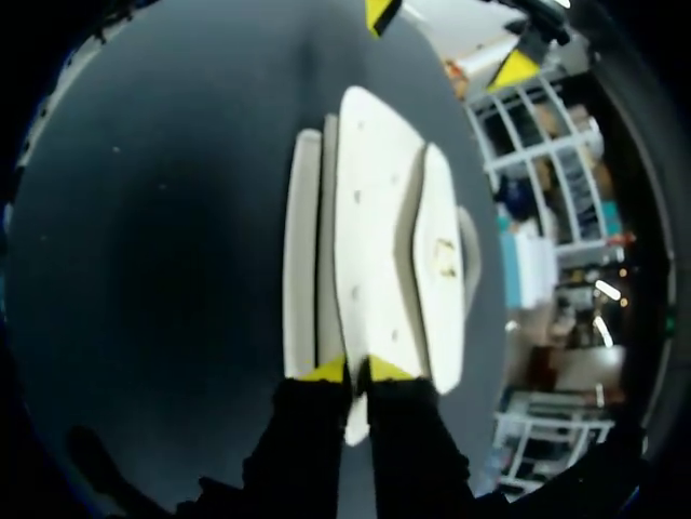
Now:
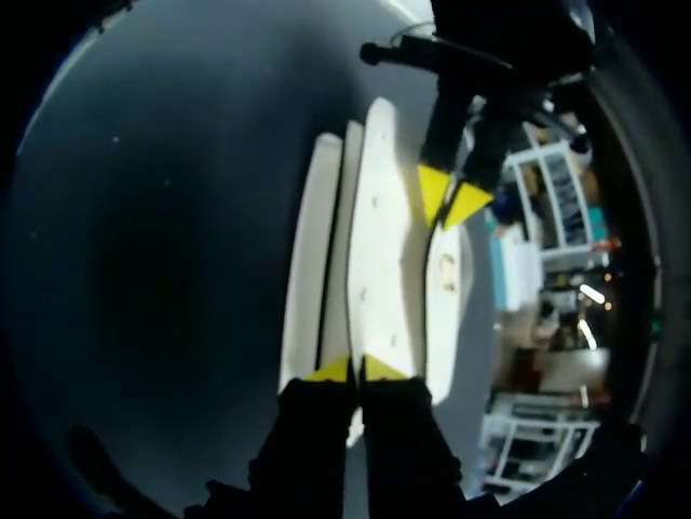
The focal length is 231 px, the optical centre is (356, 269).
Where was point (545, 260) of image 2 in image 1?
[560, 255]
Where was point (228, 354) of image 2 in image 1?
[222, 349]
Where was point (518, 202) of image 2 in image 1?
[532, 197]
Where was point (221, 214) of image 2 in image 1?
[215, 217]
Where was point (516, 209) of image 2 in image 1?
[530, 204]
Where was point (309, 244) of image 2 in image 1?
[302, 243]
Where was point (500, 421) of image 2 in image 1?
[515, 420]
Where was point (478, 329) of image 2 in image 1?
[489, 326]
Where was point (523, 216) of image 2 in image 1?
[537, 211]
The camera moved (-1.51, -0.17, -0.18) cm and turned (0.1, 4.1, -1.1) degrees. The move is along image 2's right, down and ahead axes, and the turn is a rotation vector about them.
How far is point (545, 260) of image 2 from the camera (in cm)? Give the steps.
Match in image 1: (560, 255)
Lens distortion: too large to triangulate
Depth by eye ≈ 202.2 cm
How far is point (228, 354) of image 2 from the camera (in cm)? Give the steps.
Match in image 1: (222, 349)
Lens distortion: too large to triangulate
Depth by eye ≈ 10.7 cm
